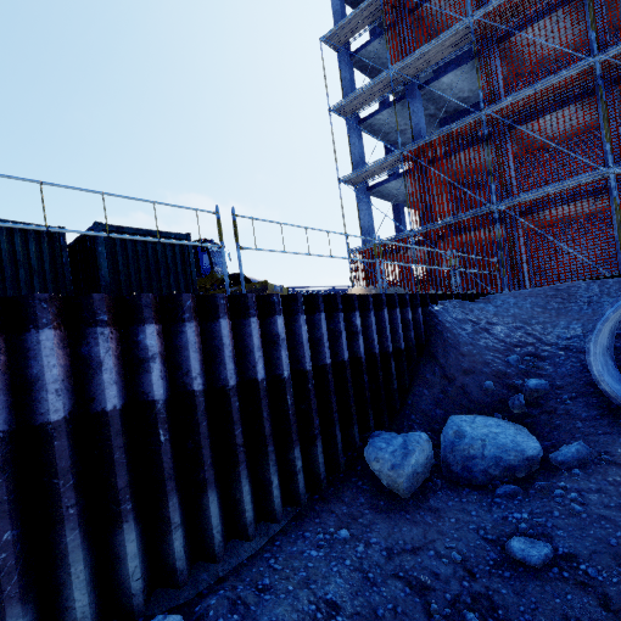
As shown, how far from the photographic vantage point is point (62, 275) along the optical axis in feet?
31.1

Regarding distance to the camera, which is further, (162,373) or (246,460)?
(246,460)

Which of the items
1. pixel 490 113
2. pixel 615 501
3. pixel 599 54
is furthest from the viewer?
pixel 490 113

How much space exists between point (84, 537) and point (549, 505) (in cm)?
548

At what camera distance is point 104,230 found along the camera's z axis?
9667 millimetres

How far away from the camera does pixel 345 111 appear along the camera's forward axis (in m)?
23.0

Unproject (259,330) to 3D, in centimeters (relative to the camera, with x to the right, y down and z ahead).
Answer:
(-75, 33, 588)

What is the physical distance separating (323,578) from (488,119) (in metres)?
19.2

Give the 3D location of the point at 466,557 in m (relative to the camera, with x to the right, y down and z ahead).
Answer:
(1.92, 3.03, 4.48)

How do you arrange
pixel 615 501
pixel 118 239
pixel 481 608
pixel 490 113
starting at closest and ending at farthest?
1. pixel 481 608
2. pixel 615 501
3. pixel 118 239
4. pixel 490 113

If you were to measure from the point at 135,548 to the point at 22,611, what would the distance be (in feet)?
3.22

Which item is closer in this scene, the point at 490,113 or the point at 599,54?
the point at 599,54

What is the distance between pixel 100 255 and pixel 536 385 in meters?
9.96

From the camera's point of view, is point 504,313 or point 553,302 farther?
point 553,302

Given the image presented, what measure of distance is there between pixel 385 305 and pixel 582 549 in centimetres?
518

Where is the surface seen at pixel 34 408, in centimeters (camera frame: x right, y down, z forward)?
(-261, 95, 375)

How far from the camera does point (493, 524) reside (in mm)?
4841

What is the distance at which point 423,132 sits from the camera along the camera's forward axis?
21.1 meters

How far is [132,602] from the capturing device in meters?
3.96

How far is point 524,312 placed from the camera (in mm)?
10552

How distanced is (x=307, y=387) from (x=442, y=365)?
146 inches

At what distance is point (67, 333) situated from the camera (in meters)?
4.11

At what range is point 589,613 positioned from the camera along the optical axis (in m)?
3.55
